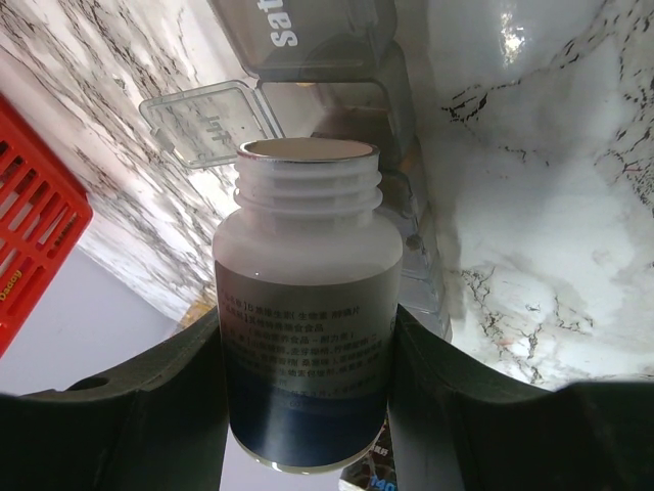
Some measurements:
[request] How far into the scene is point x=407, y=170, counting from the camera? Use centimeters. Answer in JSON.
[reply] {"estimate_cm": 11.3}
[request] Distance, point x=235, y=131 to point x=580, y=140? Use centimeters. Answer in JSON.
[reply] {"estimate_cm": 12.4}
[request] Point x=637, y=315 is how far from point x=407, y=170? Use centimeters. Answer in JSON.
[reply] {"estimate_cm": 11.1}
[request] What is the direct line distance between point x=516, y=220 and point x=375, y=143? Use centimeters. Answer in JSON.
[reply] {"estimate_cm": 6.1}
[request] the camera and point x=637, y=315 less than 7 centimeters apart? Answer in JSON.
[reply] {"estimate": false}
